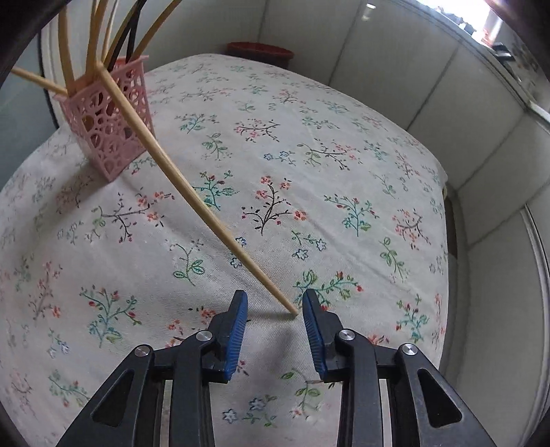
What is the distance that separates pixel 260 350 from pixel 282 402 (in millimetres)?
37

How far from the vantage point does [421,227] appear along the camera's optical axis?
0.19m

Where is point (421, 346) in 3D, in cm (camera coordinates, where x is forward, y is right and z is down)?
(12.9, 12.0, 8.7)

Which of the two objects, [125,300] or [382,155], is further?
[382,155]

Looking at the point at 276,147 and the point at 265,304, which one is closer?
the point at 265,304

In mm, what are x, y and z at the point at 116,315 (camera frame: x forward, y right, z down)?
(102, -103, 47)

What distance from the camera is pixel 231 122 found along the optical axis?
20.9cm

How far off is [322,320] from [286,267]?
0.06 metres

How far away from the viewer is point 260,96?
25.2cm

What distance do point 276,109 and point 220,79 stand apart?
13.3 cm

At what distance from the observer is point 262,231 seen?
154 millimetres

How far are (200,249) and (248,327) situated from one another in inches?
2.39

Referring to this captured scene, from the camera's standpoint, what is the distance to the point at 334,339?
0.251ft

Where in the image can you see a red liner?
[261,51]

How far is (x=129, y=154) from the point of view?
0.16 metres

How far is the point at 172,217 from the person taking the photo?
144 millimetres

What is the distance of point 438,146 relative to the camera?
2.192 feet

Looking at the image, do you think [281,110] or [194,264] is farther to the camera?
[281,110]

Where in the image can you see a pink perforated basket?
(110, 113)
